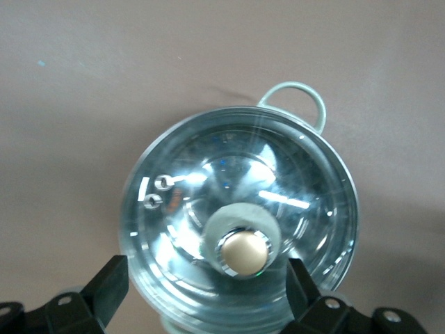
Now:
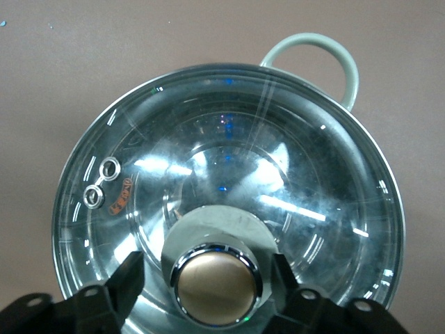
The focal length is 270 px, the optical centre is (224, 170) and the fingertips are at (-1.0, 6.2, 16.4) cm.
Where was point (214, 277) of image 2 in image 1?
[243, 248]
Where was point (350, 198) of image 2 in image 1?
[323, 192]
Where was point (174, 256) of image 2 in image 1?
[215, 237]
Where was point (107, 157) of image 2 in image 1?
[159, 175]
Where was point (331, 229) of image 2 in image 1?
[312, 214]
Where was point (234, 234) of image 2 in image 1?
[251, 220]
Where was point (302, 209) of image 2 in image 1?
[291, 200]
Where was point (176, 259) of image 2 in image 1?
[217, 238]
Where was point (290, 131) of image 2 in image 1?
[278, 142]
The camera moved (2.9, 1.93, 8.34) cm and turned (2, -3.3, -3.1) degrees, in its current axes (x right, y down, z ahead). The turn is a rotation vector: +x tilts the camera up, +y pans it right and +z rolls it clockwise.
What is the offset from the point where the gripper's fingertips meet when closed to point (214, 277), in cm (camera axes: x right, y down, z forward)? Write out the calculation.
Match in image 1: (243, 248)
Lens distortion: small
Without the rotation = (243, 248) rotated by (-2, 3.3, 3.1) degrees = (254, 260)
Shift in x = 254 - 214 = 40 px
Pixels from centre = 254 - 224 = 30 px
Depth = (focal length * move right - pixels from centre * move ahead) / shift = (270 * 2.9 - 30 * 8.34) / 40 = (783 - 250.2) / 40 = 532.8 / 40 = 13.3 cm
Right of the camera = (x - centre x) * depth / focal length = (214 - 224) * 13.3 / 270 = -0.5 cm
Down from the camera = (y - centre y) * depth / focal length = (277 - 170) * 13.3 / 270 = 5.3 cm
Offset = (right, down, depth) - fingertips = (-0.5, 5.3, 13.3) - (-1.0, 6.2, 16.4) = (0.5, -0.9, -3.1) cm
Between the fingers? maybe
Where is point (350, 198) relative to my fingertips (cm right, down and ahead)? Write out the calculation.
Match in image 1: (323, 192)
Lens distortion: small
Without the rotation = (323, 192) rotated by (-2, 3.3, 3.1) degrees = (340, 208)
Shift in x = 340 - 350 = -10 px
Pixels from centre = 340 - 224 = 116 px
Depth = (focal length * move right - pixels from centre * move ahead) / shift = (270 * 2.9 - 116 * 8.34) / (-10) = (783 - 967.44) / (-10) = -184.44 / (-10) = 18.4 cm
Right of the camera = (x - centre x) * depth / focal length = (350 - 224) * 18.4 / 270 = 8.6 cm
Down from the camera = (y - centre y) * depth / focal length = (198 - 170) * 18.4 / 270 = 1.9 cm
Offset = (right, down, depth) - fingertips = (8.6, 1.9, 18.4) - (-1.0, 6.2, 16.4) = (9.6, -4.3, 2.0) cm
Between the fingers? no
